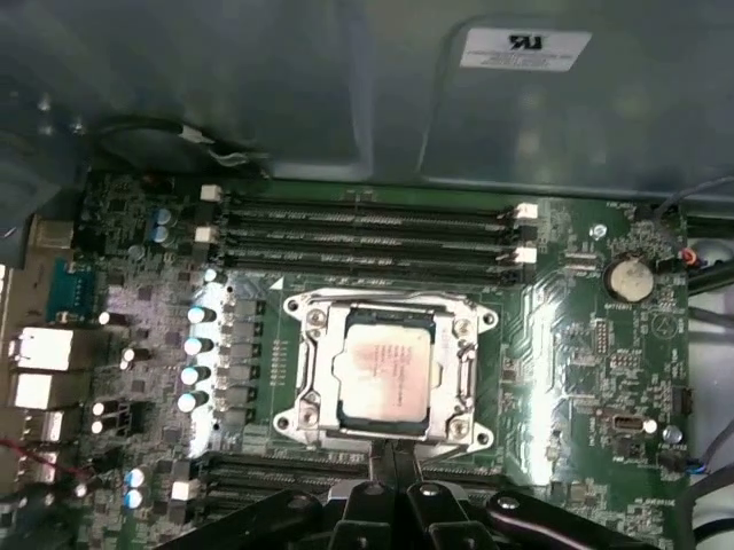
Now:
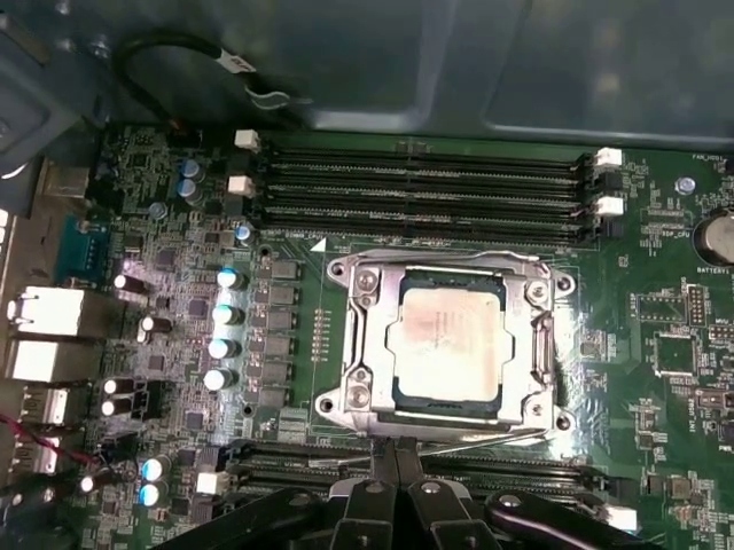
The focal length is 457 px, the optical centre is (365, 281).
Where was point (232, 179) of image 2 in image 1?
[198, 229]
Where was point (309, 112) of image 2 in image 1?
[268, 164]
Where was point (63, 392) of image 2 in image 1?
[58, 414]
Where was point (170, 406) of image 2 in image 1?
[151, 423]
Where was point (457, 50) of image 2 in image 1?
[383, 132]
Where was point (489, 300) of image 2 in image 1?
[421, 335]
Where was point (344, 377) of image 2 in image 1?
[297, 400]
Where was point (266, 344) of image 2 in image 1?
[231, 370]
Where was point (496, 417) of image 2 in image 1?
[424, 434]
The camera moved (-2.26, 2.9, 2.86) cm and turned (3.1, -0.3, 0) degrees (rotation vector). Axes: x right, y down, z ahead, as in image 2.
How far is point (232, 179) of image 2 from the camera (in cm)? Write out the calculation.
In image 1: (198, 229)
Lens distortion: small
Corrected for the turn = (198, 229) rotated by (-3.1, 0.3, 0) degrees = (201, 254)
Disparity in y = 254 - 179 = 75 px
Pixels from centre = 254 - 281 = -27 px
Depth = (focal length * move down - pixels from centre * move ahead) / disparity = (457 * 2.9 - (-27) * 2.86) / 75 = (1325.3 - (-77.22)) / 75 = 1402.52 / 75 = 18.7 cm
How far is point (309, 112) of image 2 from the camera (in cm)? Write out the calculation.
In image 1: (268, 164)
Lens distortion: small
Corrected for the turn = (268, 164) rotated by (-3.1, 0.3, 0) degrees = (272, 190)
Disparity in y = 190 - 112 = 78 px
Pixels from centre = 190 - 281 = -91 px
Depth = (focal length * move down - pixels from centre * move ahead) / disparity = (457 * 2.9 - (-91) * 2.86) / 78 = (1325.3 - (-260.26)) / 78 = 1585.56 / 78 = 20.3 cm
